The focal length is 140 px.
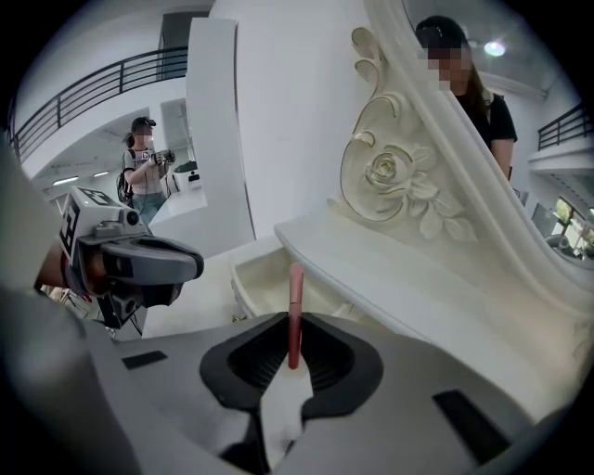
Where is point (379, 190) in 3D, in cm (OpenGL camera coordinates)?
(11.4, 7.1, -17.4)

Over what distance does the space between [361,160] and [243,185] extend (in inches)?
29.37

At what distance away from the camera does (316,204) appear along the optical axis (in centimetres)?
36.0

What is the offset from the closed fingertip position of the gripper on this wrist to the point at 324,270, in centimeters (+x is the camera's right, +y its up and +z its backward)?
(3.6, 2.2, -4.1)

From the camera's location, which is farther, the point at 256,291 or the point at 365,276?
the point at 256,291

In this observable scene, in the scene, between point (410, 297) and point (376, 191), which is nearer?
point (410, 297)

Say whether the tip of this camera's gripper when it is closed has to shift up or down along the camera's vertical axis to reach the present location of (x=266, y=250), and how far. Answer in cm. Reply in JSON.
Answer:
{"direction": "up", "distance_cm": 3.8}

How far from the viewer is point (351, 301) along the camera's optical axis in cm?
12.6

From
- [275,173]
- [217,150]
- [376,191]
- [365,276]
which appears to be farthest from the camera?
[217,150]

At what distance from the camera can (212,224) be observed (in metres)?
0.764

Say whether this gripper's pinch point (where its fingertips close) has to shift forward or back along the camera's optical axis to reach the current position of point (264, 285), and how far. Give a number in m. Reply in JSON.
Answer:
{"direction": "forward", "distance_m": 0.124}

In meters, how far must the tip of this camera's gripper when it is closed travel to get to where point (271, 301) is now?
0.119

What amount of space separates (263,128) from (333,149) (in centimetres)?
35.5

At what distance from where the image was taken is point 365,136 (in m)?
0.164

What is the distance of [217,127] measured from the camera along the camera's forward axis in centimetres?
54.0

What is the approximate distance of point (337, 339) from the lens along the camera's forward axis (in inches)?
2.60

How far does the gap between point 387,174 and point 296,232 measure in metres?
0.150

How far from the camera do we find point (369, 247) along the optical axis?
0.594ft

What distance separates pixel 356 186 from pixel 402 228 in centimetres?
9.6

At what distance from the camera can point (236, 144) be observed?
0.634 m

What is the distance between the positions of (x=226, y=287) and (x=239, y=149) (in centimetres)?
74.4

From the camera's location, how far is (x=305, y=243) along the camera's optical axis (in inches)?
7.47

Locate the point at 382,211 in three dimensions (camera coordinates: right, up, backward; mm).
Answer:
(128, 46, -189)

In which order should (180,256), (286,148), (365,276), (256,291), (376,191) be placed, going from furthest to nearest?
1. (286,148)
2. (256,291)
3. (376,191)
4. (365,276)
5. (180,256)

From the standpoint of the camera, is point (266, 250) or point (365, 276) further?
point (266, 250)

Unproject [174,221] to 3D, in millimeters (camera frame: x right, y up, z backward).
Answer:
(-681, 113, -630)

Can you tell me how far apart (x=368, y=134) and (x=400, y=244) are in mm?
167
